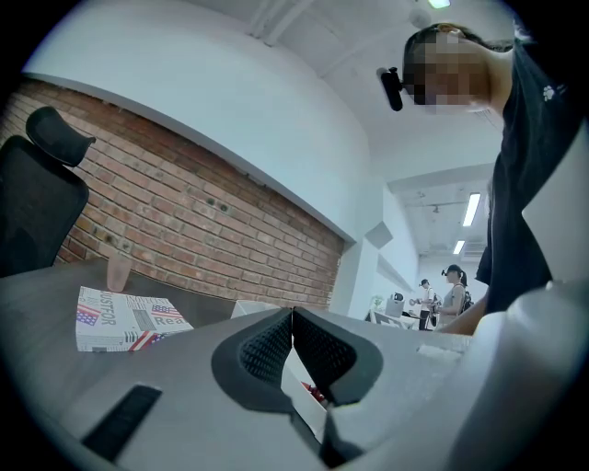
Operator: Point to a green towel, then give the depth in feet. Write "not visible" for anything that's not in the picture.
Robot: not visible
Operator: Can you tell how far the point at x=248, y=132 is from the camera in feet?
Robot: ~2.0 feet.
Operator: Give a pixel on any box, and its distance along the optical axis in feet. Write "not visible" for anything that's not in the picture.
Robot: x=250, y=309, 1.4 feet
